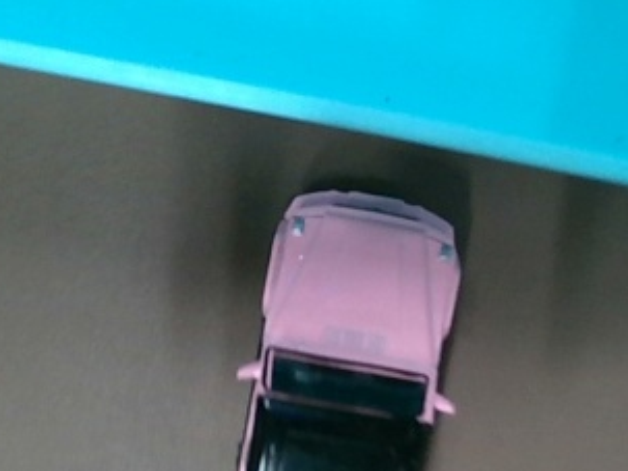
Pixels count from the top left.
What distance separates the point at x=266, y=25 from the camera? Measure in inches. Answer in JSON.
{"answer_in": 8.7}

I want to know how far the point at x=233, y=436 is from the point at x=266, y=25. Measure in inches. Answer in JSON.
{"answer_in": 4.5}

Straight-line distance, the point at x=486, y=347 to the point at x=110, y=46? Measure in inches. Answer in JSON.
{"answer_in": 5.2}

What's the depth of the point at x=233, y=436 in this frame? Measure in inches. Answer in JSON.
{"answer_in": 9.0}

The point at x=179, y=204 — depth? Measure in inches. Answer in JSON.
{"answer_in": 8.9}

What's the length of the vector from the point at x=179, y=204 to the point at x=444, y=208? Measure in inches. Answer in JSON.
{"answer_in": 2.9}

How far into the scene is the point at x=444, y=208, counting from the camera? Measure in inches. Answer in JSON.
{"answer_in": 8.8}

